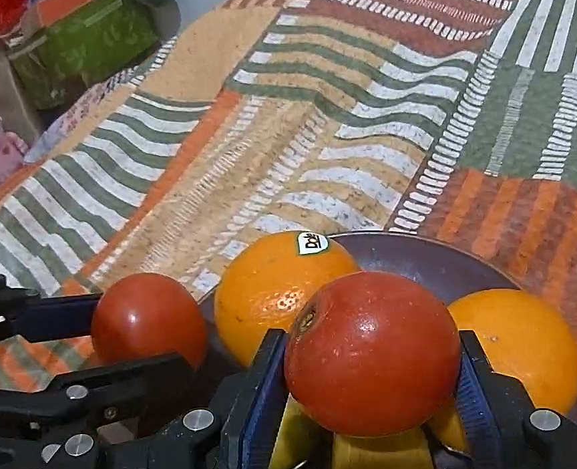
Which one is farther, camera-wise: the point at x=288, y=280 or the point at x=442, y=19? the point at x=442, y=19
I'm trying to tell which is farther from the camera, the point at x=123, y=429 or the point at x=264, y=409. the point at x=123, y=429
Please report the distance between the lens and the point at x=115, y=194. 33 cm
